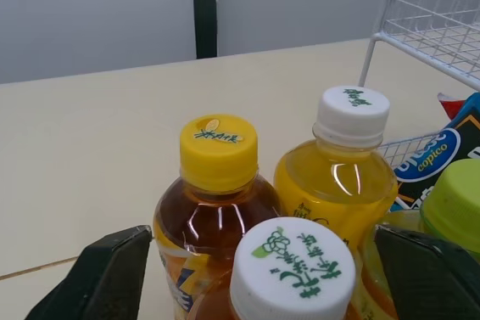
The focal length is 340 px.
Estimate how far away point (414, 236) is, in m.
0.087
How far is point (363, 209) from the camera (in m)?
0.148
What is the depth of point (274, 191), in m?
0.155
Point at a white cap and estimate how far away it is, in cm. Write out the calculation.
Location: (291, 290)
Endpoints: (234, 264), (348, 302)
Span in pixels = √((348 - 234)² + (302 - 264)²) = 120 px
True span ≈ 2.5 cm
Distance = focal length × true span / span in pixels = 340 × 2.5 / 120 = 7.1 cm
